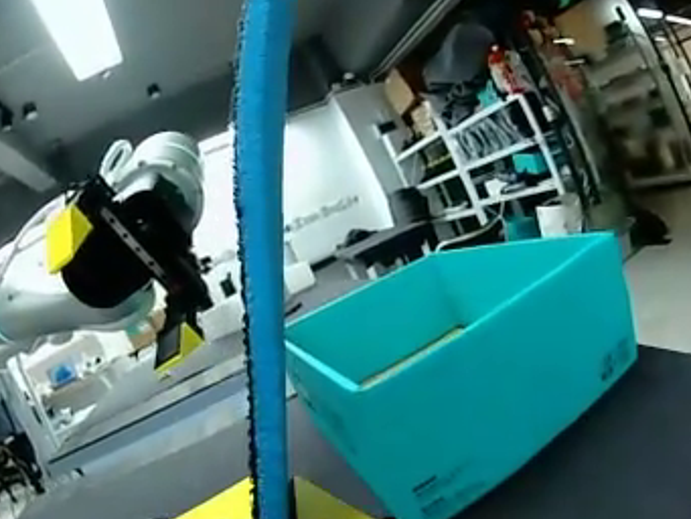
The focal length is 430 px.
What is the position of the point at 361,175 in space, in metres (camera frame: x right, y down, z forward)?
(0.214, -1.029, 5.159)

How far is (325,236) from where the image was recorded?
490.0 cm

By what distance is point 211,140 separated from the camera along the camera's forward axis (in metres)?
4.664

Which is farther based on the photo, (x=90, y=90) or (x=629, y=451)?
(x=90, y=90)

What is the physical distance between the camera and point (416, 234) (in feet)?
11.392

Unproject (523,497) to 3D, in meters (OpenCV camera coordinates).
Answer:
(0.146, 0.174, 0.271)

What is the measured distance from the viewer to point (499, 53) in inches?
109.76

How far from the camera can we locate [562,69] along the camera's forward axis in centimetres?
266.7

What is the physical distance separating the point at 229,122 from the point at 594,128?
12.574ft

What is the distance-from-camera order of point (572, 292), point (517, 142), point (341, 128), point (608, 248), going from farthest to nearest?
point (341, 128), point (517, 142), point (608, 248), point (572, 292)

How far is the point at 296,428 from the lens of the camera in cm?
57.7

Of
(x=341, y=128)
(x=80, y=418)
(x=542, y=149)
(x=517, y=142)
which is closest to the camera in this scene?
(x=80, y=418)

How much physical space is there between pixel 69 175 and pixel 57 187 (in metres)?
0.204

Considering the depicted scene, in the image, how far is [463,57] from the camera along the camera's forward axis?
116.90 inches

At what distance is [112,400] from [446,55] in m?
3.241

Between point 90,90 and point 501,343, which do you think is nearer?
point 501,343

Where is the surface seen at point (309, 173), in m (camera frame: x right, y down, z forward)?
(-0.408, -1.022, 4.967)

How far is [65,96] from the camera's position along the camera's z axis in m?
3.317

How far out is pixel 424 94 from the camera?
386.3cm

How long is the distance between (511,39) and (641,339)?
225.3 centimetres

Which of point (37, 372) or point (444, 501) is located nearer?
point (444, 501)

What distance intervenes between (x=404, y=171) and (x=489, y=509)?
16.390ft

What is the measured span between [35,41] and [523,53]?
3.634 m
